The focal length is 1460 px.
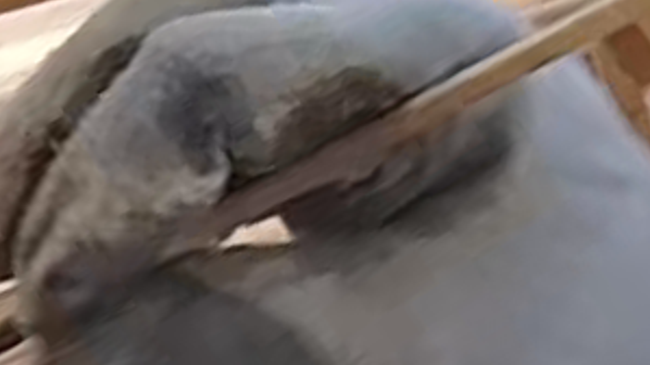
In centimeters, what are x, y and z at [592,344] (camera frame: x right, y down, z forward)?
(3.9, 2.4, 21.5)

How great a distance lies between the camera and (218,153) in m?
0.198

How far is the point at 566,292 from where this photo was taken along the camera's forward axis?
0.213 metres

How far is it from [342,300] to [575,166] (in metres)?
0.039

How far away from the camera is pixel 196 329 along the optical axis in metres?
0.213

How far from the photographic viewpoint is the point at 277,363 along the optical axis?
21.4 cm

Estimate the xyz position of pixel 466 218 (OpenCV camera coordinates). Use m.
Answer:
(0.020, 0.005, 0.209)

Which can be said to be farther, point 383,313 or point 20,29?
point 20,29

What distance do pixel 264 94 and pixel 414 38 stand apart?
23 millimetres

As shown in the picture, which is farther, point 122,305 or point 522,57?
point 122,305

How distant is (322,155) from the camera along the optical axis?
0.208 meters

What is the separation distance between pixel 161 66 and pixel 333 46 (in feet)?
0.077

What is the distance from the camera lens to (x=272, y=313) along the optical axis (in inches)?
8.32

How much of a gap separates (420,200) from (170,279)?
39 mm

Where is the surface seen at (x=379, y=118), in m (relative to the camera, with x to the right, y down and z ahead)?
(0.008, -0.009, 0.206)

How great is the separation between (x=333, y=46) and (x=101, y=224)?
4.0 cm

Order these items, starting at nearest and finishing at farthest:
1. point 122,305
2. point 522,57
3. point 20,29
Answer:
point 522,57 → point 122,305 → point 20,29

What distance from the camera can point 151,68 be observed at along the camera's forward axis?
198 millimetres

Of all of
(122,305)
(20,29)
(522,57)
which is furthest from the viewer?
(20,29)

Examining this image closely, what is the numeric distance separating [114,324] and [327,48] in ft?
0.173

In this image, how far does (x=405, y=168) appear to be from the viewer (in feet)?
0.681

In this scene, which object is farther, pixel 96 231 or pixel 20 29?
pixel 20 29

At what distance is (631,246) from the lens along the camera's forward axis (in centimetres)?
21.6
